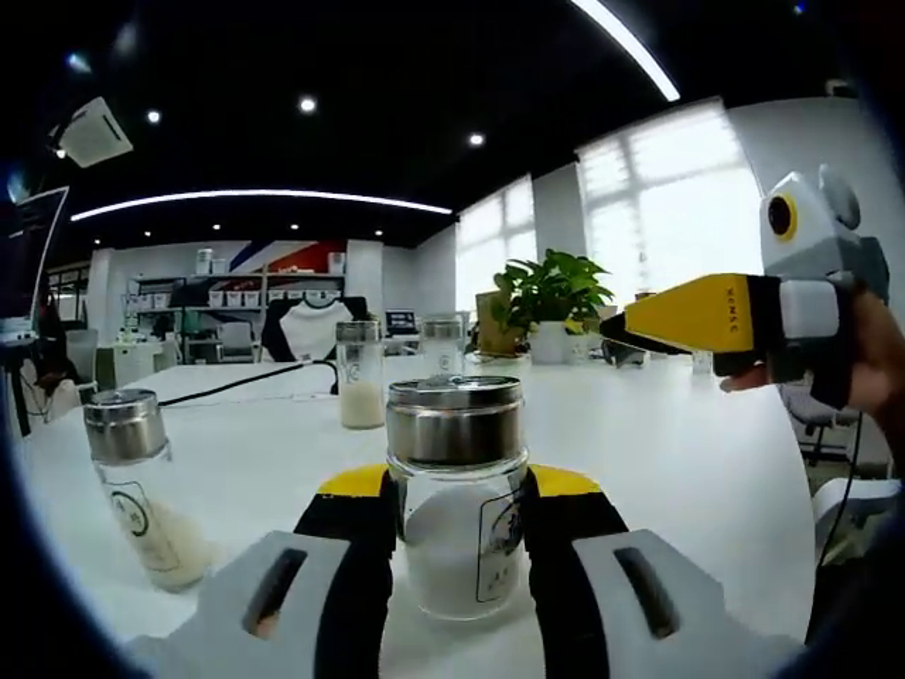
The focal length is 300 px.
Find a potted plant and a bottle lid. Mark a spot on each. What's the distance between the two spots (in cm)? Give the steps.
Potted plant: pixel (542, 296), depth ≈ 87.3 cm
Bottle lid: pixel (447, 420), depth ≈ 8.1 cm
Gap across the image ≈ 28.7 cm
Depth gap = 87.3 - 8.1 = 79.2 cm
Total distance = √(gap across the image² + depth gap²) = √(28.7² + 79.2²) = 84.2 cm
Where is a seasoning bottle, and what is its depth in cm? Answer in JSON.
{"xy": [457, 456], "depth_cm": 8.1}
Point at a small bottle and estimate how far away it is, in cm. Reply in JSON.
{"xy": [359, 347], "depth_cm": 31.1}
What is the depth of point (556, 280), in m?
0.846
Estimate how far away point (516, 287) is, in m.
0.999
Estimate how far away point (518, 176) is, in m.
3.190
